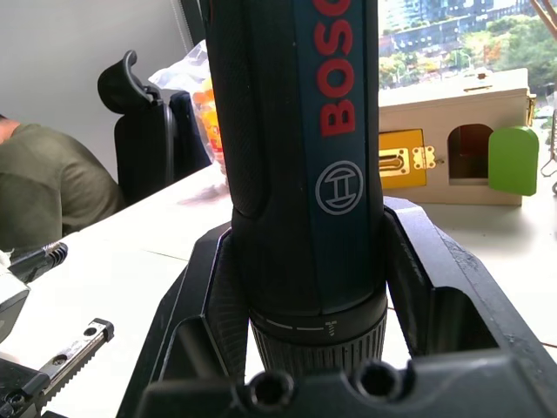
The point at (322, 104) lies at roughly 6 centimeters from the camera.
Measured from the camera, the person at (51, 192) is 78 centimeters away.
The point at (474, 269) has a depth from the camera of 6 centimeters.
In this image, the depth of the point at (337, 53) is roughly 6 centimeters.
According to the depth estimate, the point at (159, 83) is 61 centimeters from the camera.
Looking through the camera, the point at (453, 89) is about 34 centimeters away.
